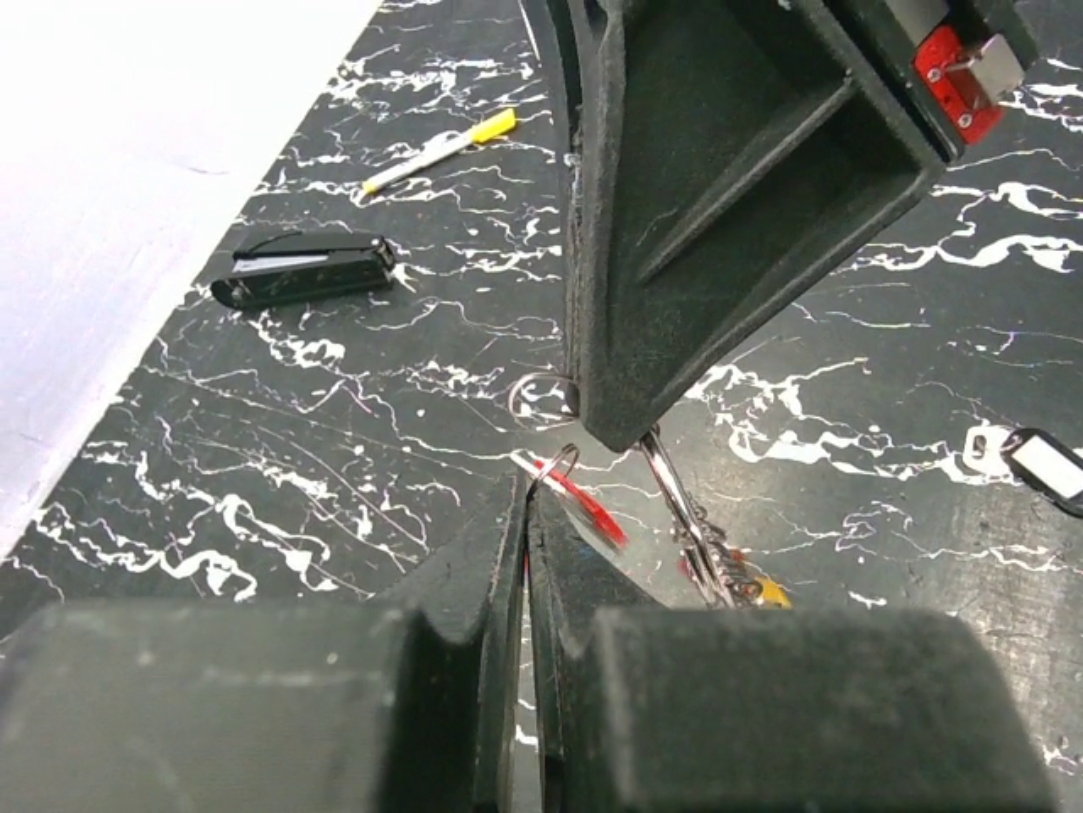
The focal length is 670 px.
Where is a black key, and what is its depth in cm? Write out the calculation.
Location: (1041, 468)
Edge pixels: (1035, 490), (1066, 447)
Span in the image = sqrt((1066 - 1035)**2 + (490 - 447)**2) = 53 px
Physical span ~ 2.4 cm
Depth = focal length * physical span / span in the image = 670 * 2.4 / 53 = 30.3 cm
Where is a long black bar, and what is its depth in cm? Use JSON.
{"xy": [305, 266], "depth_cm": 51.1}
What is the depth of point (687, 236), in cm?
12.4
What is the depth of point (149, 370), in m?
0.551
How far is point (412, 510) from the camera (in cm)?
41.3
